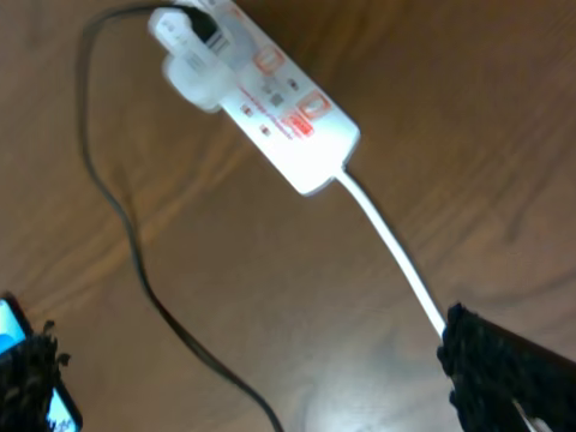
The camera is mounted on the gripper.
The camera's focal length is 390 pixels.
Question: Can you tell how far the phone is from the camera? [millimeters]
Answer: roughly 399mm

Question: Work out how far left or right the phone is from the claw. [millimeters]
Answer: left 241mm

